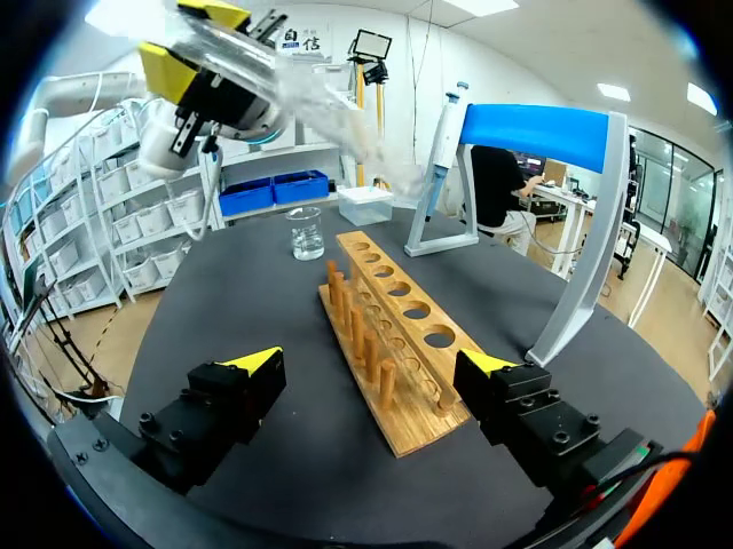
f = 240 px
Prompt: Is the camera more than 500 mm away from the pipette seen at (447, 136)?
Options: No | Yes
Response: No

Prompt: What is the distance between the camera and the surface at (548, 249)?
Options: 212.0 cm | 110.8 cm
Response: 212.0 cm

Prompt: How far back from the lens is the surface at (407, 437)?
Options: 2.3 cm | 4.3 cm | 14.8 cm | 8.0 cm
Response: 14.8 cm

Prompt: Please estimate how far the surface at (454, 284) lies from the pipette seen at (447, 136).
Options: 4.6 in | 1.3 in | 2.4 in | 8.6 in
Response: 8.6 in

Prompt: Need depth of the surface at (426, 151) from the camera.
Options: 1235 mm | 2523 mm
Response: 2523 mm

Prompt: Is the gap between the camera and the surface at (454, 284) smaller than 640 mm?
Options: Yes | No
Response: Yes

